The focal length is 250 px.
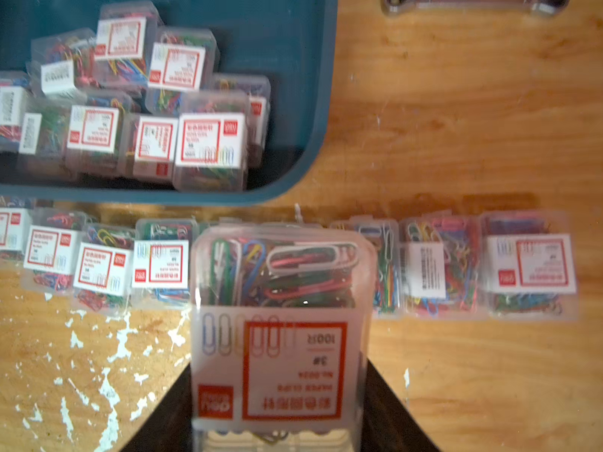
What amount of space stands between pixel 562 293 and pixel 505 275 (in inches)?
1.47

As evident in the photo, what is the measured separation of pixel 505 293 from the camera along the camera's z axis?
18.3 cm

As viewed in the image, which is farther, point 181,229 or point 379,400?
point 181,229

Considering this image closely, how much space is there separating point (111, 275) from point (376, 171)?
235 millimetres

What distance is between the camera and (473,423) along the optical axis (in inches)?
7.82

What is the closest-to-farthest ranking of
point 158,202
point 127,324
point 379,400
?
point 379,400, point 158,202, point 127,324

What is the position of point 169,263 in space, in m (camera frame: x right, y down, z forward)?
(-0.107, 0.028, 0.196)

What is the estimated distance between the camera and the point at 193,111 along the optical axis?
17.7 cm

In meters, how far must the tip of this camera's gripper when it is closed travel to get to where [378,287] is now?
0.115

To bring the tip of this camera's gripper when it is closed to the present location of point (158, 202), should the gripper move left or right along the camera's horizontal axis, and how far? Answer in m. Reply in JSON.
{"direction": "left", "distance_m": 0.082}

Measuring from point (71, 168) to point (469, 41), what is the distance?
0.361 m

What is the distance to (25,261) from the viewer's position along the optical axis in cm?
20.3

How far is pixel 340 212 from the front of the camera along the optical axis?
0.713 feet

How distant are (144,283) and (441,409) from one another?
0.245 m

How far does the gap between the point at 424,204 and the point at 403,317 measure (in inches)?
3.38

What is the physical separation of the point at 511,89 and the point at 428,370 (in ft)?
0.716

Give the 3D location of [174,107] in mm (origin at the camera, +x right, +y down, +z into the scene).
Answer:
(-108, -94, 205)

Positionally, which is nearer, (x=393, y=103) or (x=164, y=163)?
(x=164, y=163)

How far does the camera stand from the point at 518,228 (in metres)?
0.191

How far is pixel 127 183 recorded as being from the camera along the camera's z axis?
0.211 metres

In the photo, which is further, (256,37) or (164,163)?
(256,37)

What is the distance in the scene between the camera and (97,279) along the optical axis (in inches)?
7.77

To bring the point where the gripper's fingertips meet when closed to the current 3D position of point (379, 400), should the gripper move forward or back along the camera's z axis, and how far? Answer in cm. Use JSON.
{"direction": "back", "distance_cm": 3.2}

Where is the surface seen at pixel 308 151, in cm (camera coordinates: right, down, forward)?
(0.3, -4.1, 14.8)

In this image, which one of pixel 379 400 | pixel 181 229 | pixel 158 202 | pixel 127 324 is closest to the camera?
pixel 379 400

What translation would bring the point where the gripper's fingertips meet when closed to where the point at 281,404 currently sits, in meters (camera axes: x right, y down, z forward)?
(0.003, -0.009, -0.035)

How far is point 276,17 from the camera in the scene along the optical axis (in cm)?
22.8
